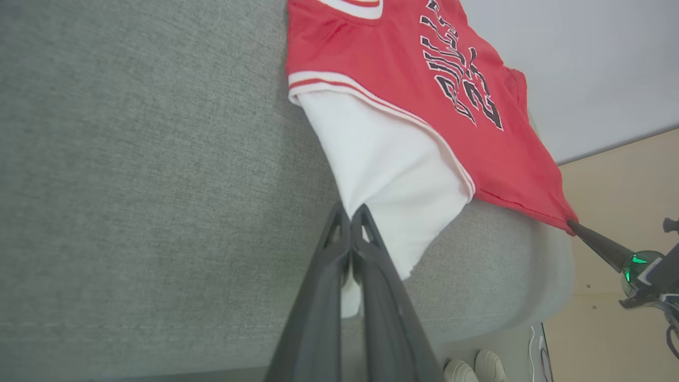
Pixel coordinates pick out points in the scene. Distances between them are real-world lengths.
Operator: How far apart, point to point, are the spot at (151, 223) and the spot at (261, 343)? Reply in plain English.
Robot: Somewhere around 7.0 cm.
Operator: For the log: distance between the spot at (600, 97) and the spot at (115, 270)? Reply in plain English.
Robot: My estimate is 128.7 cm.
Operator: I need to know which is nearer the camera, the spot at (600, 97) or the spot at (325, 91). Reply in plain English.
Robot: The spot at (325, 91) is nearer.
Operator: Which one is closer to the lens, the spot at (412, 139) or the spot at (579, 103), in this image? Reply in plain English.
Robot: Pretty sure it's the spot at (412, 139).
Operator: Please tell me the depth of the spot at (261, 343) as seen from the camera. Reply in plain English.
Robot: That's 11.5 cm.
Operator: What's the camera depth reading for the spot at (151, 223)? Reply in plain English.
Robot: I'd estimate 9.6 cm.
Operator: Tell me the distance from the viewpoint to the spot at (115, 270). Reply in plain English.
Robot: The spot at (115, 270) sits about 8.8 cm away.
